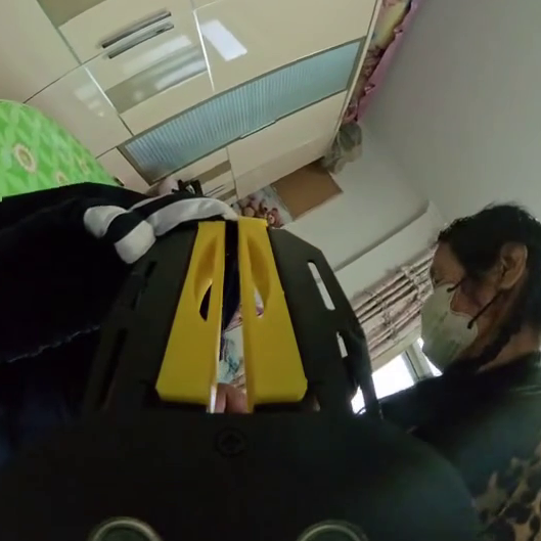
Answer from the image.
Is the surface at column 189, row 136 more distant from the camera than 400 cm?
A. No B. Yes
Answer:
A. No
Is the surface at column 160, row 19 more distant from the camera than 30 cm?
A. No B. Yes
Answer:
B. Yes
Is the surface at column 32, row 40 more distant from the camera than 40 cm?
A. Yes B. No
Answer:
A. Yes
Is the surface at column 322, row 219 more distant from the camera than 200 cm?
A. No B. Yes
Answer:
B. Yes
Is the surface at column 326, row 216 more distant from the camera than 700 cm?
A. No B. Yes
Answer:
A. No
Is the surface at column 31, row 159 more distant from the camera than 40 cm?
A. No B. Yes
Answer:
B. Yes
